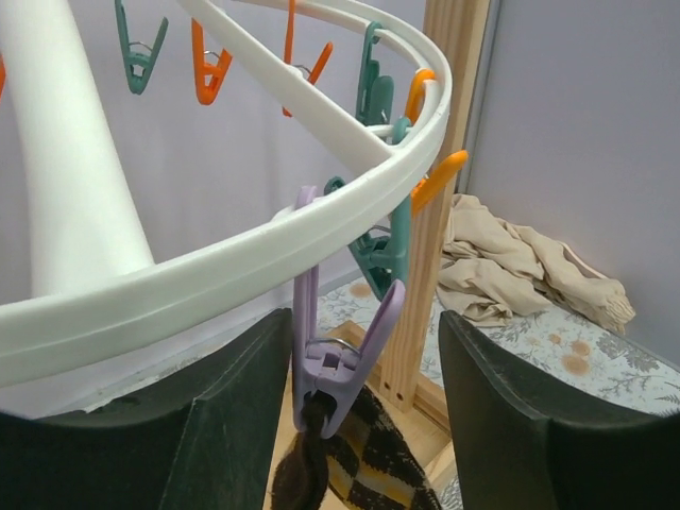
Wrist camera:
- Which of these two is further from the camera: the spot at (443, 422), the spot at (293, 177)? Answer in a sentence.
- Between the spot at (443, 422) and the spot at (293, 177), the greater distance from the camera belongs to the spot at (293, 177).
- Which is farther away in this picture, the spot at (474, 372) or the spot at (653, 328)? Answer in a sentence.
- From the camera's viewpoint, the farther of the spot at (474, 372) and the spot at (653, 328) is the spot at (653, 328).
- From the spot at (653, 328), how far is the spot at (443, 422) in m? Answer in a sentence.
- A straight line from the spot at (653, 328) to the spot at (443, 422) would be 0.441 metres long.
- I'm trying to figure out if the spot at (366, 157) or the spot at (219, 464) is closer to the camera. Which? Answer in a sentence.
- Of the two, the spot at (366, 157) and the spot at (219, 464), the one nearest the camera is the spot at (219, 464).
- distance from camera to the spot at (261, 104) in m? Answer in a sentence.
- The distance between the camera and the spot at (261, 104) comes out to 0.594 metres.
